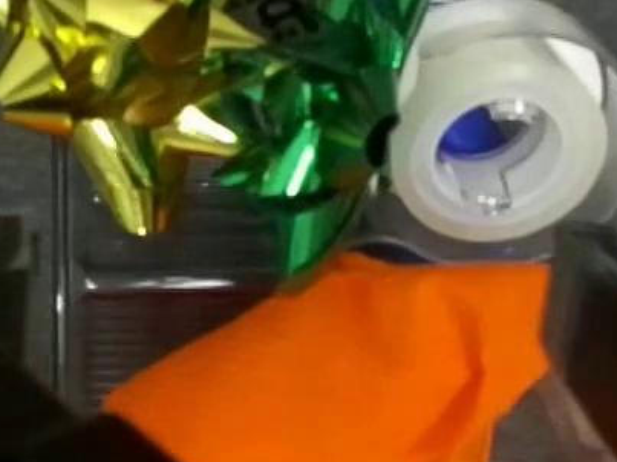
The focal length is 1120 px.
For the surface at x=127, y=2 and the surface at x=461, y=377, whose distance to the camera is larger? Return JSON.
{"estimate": "surface at x=461, y=377"}
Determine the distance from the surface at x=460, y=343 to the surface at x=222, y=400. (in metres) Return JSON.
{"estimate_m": 0.048}
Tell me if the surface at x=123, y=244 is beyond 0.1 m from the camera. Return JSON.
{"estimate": true}
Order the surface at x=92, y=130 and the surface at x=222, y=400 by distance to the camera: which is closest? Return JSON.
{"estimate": "surface at x=92, y=130"}
